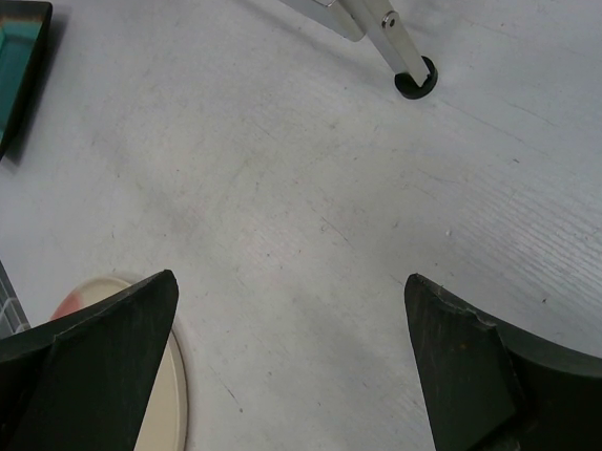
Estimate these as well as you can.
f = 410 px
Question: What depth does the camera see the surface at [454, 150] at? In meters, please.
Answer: roughly 0.221 metres

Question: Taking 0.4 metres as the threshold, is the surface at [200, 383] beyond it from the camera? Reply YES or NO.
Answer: NO

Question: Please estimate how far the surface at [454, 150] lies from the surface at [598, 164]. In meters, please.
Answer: roughly 0.066 metres

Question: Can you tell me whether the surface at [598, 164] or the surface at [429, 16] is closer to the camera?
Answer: the surface at [598, 164]

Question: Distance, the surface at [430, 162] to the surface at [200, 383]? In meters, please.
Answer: roughly 0.218 metres

